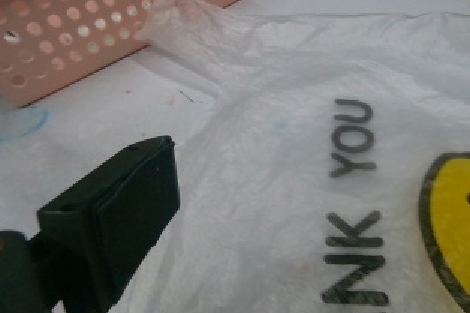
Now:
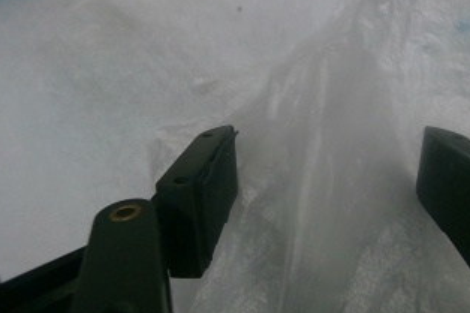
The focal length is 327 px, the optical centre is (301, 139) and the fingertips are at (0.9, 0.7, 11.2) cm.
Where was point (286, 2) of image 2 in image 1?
[173, 126]
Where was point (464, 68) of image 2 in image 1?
[274, 146]
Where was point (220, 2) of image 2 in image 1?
[131, 132]
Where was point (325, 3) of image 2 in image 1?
[196, 122]
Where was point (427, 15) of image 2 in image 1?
[255, 118]
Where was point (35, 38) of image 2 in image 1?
[0, 173]
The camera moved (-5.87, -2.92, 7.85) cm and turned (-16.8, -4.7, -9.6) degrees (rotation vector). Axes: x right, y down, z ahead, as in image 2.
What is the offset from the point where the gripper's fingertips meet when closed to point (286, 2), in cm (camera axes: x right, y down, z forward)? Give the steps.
Match in image 1: (173, 126)
Lens distortion: small
Corrected for the turn = (173, 126) rotated by (16.8, 4.7, 9.6) degrees = (208, 8)
Shift in x = 208 - 286 = -78 px
Pixels from centre = 208 - 301 = -93 px
Depth = (focal length * move right - pixels from centre * move ahead) / shift = (327 * (-5.87) - (-93) * 7.85) / (-78) = (-1919.49 - (-730.05)) / (-78) = -1189.44 / (-78) = 15.2 cm
Right of the camera = (x - centre x) * depth / focal length = (286 - 301) * 15.2 / 327 = -0.7 cm
Down from the camera = (y - centre y) * depth / focal length = (2 - 139) * 15.2 / 327 = -6.4 cm
Offset = (right, down, depth) - fingertips = (-0.7, -6.4, 15.2) - (0.9, 0.7, 11.2) = (-1.6, -7.1, 4.0) cm
Between the fingers? no
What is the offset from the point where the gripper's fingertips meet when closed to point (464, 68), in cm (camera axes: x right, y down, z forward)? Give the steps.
Match in image 1: (274, 146)
Lens distortion: small
Corrected for the turn = (274, 146) rotated by (16.8, 4.7, 9.6) degrees = (308, 46)
Shift in x = 308 - 464 = -156 px
Pixels from centre = 308 - 301 = 7 px
Depth = (focal length * move right - pixels from centre * move ahead) / shift = (327 * (-5.87) - 7 * 7.85) / (-156) = (-1919.49 - 54.95) / (-156) = -1974.44 / (-156) = 12.7 cm
Right of the camera = (x - centre x) * depth / focal length = (464 - 301) * 12.7 / 327 = 6.3 cm
Down from the camera = (y - centre y) * depth / focal length = (68 - 139) * 12.7 / 327 = -2.8 cm
Offset = (right, down, depth) - fingertips = (6.3, -2.8, 12.7) - (0.9, 0.7, 11.2) = (5.4, -3.5, 1.5) cm
Between the fingers? no
